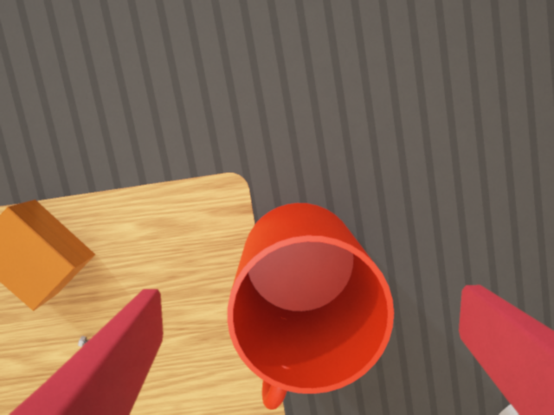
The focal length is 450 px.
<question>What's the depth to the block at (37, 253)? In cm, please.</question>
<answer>Roughly 30.9 cm from the viewpoint.</answer>
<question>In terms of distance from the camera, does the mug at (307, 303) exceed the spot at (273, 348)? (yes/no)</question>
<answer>yes</answer>
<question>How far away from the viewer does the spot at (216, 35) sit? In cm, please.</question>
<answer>About 32.3 cm.</answer>
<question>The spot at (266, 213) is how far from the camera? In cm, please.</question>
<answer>34.3 cm from the camera.</answer>
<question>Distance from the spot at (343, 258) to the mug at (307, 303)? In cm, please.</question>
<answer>Approximately 4.5 cm.</answer>
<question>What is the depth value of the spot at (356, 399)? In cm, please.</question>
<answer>Roughly 36.8 cm.</answer>
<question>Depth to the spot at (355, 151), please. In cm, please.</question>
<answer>33.6 cm from the camera.</answer>
